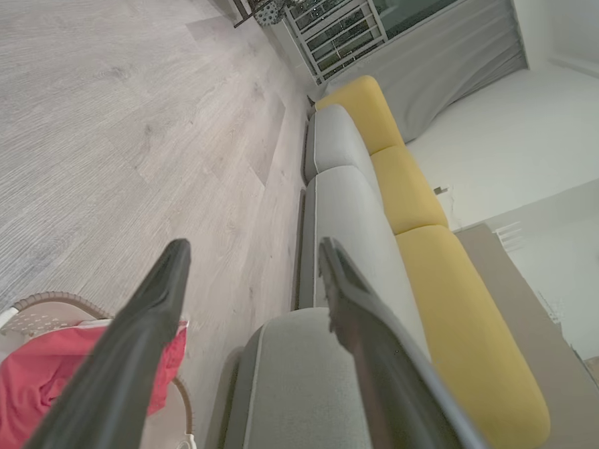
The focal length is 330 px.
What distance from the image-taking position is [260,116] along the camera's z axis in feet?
5.979

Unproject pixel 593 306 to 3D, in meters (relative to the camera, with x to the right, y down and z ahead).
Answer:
(1.641, 0.456, 1.958)

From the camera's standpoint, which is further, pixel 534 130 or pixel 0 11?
pixel 534 130

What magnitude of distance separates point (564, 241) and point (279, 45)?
2.990m

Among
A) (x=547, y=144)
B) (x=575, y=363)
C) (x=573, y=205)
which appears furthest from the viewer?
(x=547, y=144)

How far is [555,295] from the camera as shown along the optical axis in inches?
82.76

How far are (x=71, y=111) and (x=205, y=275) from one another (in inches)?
19.58

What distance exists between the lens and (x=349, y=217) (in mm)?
1489

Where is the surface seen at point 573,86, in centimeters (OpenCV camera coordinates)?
(240.8, -121.3, 297.5)

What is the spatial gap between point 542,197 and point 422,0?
2.533 metres

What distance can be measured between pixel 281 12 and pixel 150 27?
2.299 m

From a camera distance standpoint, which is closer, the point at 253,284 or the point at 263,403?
the point at 263,403

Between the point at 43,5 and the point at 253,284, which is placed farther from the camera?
the point at 253,284

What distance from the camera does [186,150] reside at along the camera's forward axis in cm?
99.8

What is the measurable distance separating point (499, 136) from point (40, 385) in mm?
3458

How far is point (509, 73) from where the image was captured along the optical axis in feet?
11.602

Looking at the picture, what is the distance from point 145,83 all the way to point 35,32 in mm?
326

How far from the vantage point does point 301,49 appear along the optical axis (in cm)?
370.9

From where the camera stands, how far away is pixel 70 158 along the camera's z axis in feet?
1.967

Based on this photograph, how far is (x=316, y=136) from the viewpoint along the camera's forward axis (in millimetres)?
2420

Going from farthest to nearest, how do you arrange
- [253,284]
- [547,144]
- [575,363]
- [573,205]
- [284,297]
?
1. [547,144]
2. [573,205]
3. [575,363]
4. [284,297]
5. [253,284]

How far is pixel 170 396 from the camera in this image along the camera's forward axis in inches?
18.42

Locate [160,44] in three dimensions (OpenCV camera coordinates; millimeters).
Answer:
(-498, -652, 1094)
